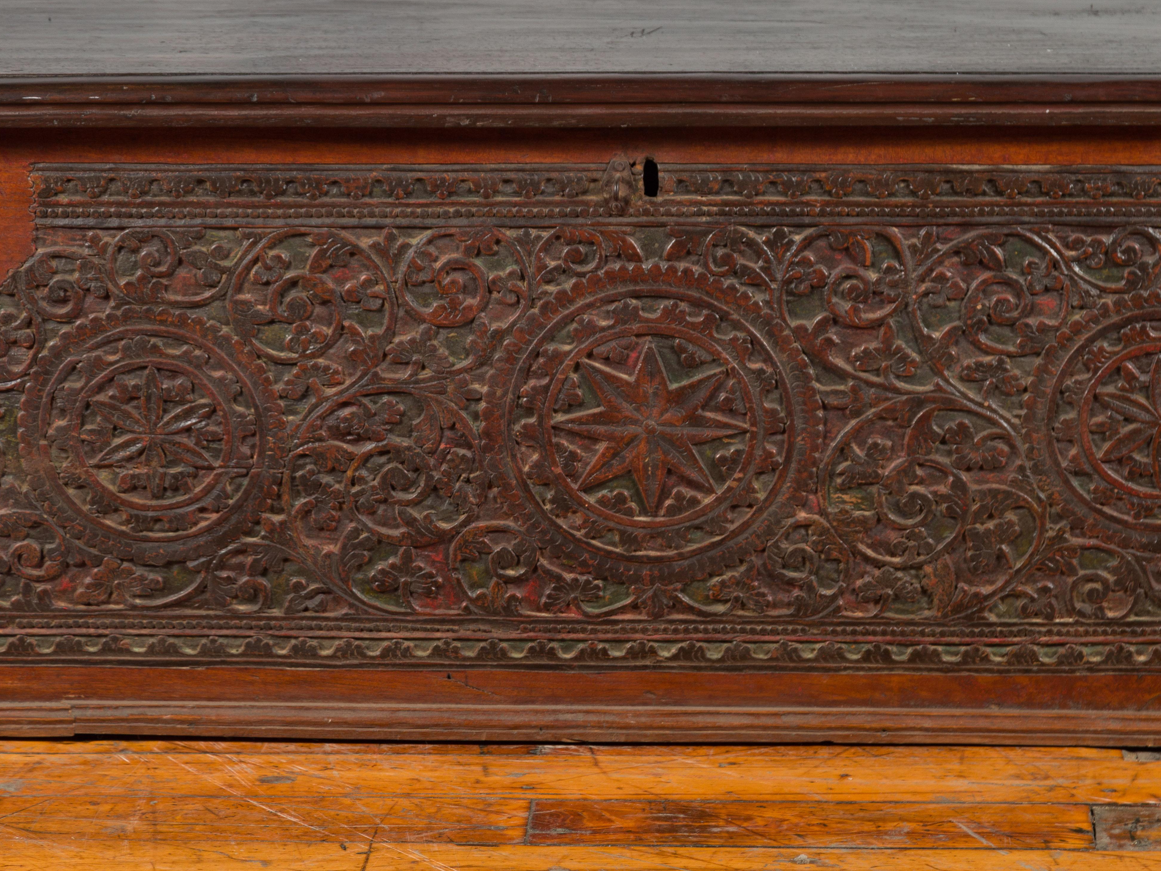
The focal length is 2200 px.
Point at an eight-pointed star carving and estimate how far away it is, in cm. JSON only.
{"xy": [650, 426], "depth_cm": 146.4}
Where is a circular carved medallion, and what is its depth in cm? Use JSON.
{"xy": [652, 424], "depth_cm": 146.4}
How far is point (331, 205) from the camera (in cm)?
144.8
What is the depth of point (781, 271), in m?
1.451
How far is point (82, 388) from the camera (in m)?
1.466
